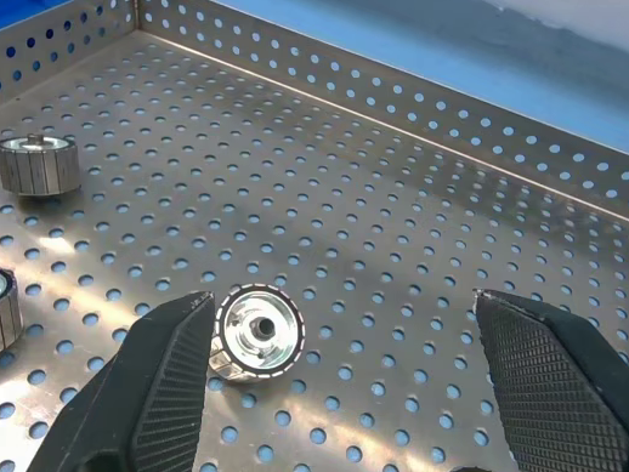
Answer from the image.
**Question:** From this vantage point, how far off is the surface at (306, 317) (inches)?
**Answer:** 9.4 inches

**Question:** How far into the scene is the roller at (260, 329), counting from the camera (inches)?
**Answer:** 7.6 inches

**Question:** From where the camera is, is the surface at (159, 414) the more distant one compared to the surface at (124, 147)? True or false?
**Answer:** false

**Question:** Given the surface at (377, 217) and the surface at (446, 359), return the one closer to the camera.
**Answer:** the surface at (446, 359)

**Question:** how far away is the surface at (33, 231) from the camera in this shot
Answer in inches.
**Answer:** 9.3 inches

